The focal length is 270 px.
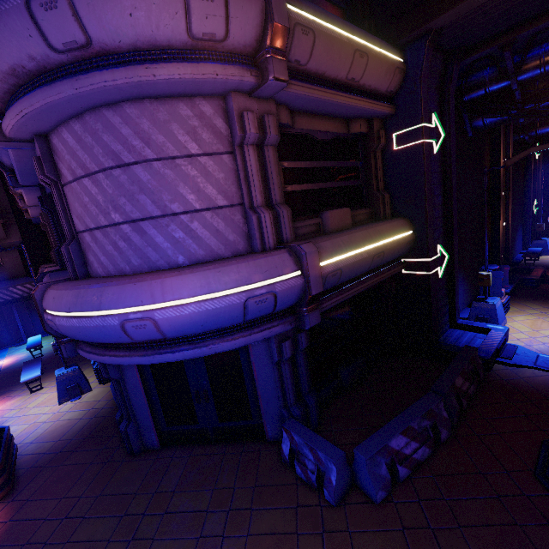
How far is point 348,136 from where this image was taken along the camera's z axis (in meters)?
7.94

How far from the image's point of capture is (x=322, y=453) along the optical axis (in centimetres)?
521

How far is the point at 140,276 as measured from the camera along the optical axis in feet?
16.3

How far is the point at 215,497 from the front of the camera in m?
5.62

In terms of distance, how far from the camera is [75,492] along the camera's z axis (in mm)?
6266

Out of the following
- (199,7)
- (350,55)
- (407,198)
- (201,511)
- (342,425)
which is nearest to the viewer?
(199,7)

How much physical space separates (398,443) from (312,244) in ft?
14.0

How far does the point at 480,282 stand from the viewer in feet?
33.4

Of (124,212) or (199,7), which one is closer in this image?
(199,7)

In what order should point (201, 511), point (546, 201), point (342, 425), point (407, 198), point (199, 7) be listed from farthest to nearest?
point (546, 201)
point (407, 198)
point (342, 425)
point (201, 511)
point (199, 7)

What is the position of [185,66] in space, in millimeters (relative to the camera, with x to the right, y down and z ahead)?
(-1391, -3259, 4301)

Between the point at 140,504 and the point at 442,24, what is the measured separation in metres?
13.0

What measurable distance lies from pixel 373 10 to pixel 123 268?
9.42 meters

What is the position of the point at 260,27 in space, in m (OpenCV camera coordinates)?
(-0.23, -4.10, 4.54)

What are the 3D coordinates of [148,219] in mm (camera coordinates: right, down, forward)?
(-2386, -1050, 5211)

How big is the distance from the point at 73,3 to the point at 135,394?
290 inches

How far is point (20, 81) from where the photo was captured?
14.8 ft

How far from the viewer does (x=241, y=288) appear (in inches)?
190

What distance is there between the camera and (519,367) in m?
7.93

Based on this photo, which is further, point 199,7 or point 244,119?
point 244,119

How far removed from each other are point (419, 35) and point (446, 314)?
8.61 meters

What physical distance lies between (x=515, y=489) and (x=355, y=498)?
279cm

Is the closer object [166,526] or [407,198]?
[166,526]
